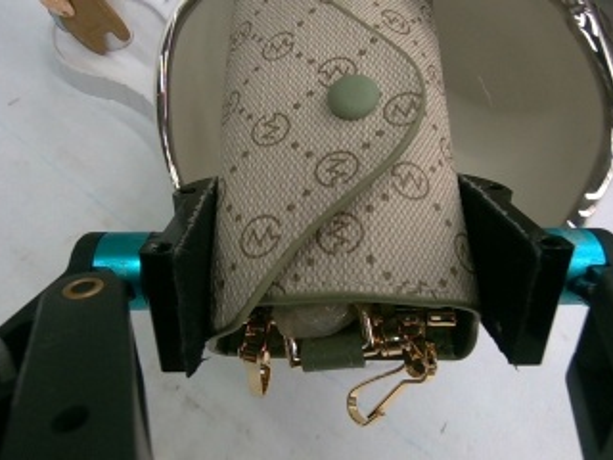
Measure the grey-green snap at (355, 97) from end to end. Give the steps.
Actual size ≈ 1.2 cm
Endpoints: (328, 97), (380, 97)
Size in the image = 380 - 328 = 52 px
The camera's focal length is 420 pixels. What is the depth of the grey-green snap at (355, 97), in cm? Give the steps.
Distance from the camera = focal length × actual size / size in the image = 420 × 1.2 / 52 = 9.7 cm
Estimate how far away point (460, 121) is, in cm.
15.2
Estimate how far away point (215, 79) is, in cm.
12.1
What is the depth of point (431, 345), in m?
0.089
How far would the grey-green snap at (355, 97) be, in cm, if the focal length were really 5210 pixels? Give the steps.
Distance from the camera = focal length × actual size / size in the image = 5210 × 1.2 / 52 = 120.2 cm
